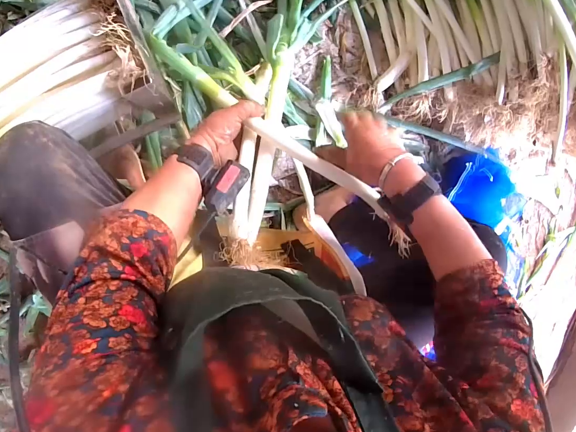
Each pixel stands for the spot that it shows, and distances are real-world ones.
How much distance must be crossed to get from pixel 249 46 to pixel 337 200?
0.39 metres

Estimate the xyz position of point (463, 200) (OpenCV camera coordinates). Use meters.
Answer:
(0.449, -0.051, 0.741)

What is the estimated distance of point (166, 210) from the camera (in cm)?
32.8

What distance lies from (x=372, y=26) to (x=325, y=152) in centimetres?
50.0

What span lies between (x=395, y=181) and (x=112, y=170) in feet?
1.74

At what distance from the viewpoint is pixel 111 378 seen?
157 millimetres

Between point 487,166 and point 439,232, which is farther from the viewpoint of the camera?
point 487,166

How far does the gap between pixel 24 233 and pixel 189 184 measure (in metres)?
0.20

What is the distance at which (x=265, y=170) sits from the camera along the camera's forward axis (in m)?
0.46

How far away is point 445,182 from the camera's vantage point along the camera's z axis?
2.519ft

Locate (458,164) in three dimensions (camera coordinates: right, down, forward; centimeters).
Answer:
(45.3, -14.3, 76.7)

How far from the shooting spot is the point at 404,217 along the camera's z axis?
37.2cm

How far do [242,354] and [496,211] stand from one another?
0.82 m

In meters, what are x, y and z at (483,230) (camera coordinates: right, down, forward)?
(0.291, 0.012, 0.416)

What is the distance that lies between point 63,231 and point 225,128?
0.24 meters

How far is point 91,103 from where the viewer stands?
35.6 cm

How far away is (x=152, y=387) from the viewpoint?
15.5cm

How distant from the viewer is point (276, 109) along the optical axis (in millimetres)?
486

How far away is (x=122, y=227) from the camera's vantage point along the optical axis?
0.28m
